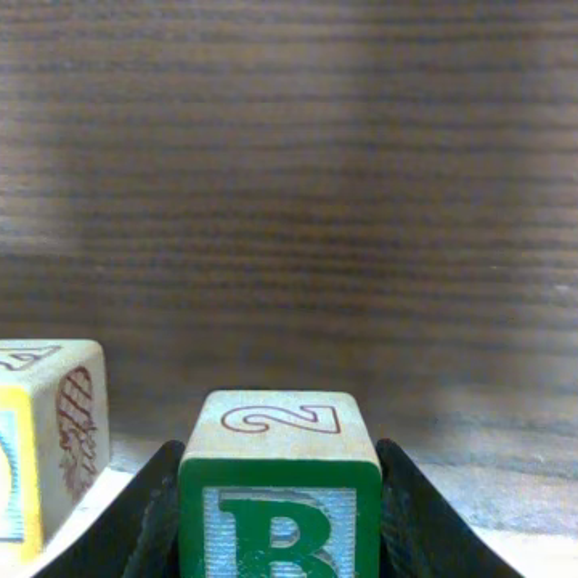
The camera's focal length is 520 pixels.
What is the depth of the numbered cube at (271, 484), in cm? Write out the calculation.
True span: about 2.9 cm
Edge pixels: (180, 484), (379, 484)
Span in the image = 379 - 180 = 199 px
Distance from the camera = focal length * true span / span in the image = 520 * 2.9 / 199 = 7.6 cm
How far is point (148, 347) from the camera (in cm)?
10.7
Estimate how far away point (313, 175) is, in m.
0.101
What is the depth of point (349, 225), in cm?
10.1
